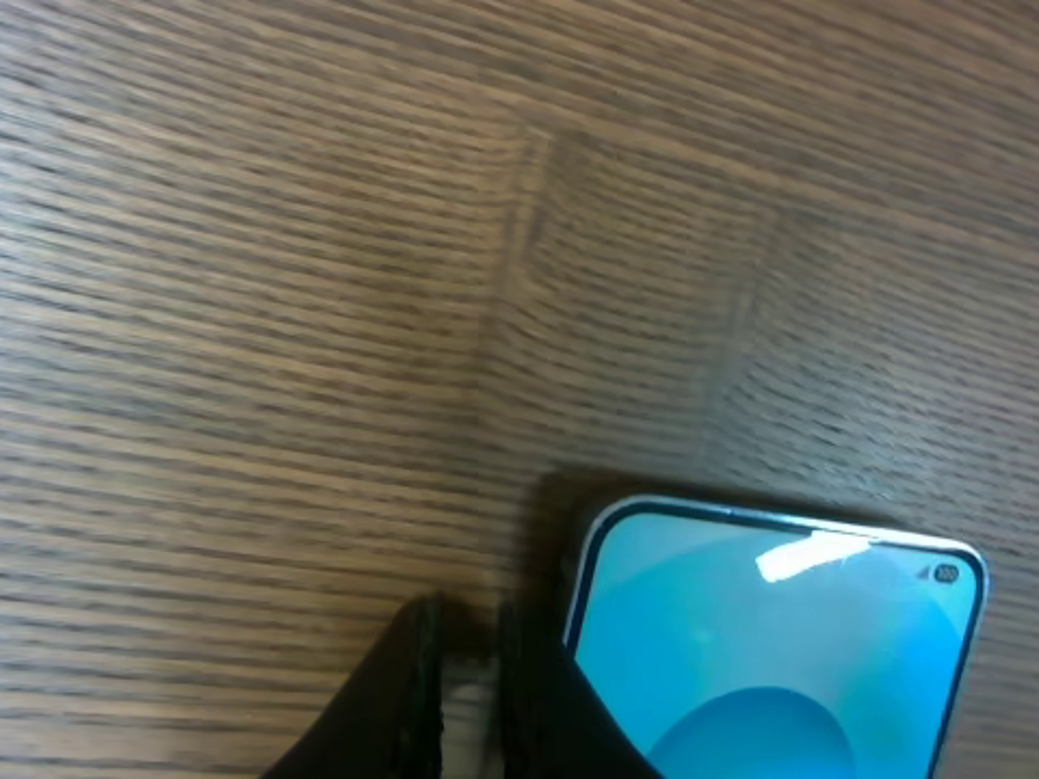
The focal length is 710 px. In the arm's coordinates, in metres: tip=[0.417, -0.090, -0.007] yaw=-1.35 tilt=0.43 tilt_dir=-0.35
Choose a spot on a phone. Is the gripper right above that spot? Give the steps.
Phone: pixel (769, 628)
Where the gripper would land: (463, 622)
Error right in the picture ≈ 0.045 m
Error up in the picture ≈ -0.003 m
Picture right, in the arm's axes = (cos(yaw), sin(yaw)) = (cos(-1.35), sin(-1.35)) = (0.219, -0.976)
Picture up, in the arm's axes = (-sin(yaw), cos(yaw)) = (0.976, 0.219)
Move = error right × picture right + error up × picture up = 0.045 × (0.219, -0.976) + (-0.003) × (0.976, 0.219) = (0.007, -0.045) m
Target = tip + move = (0.417, -0.090) + (0.007, -0.045) = (0.424, -0.135) m
Length of the move = √(0.007² + (-0.045)²) = 0.046 m
Lined up (within 0.02 m)? 0.046 ≥ 0.02, so no
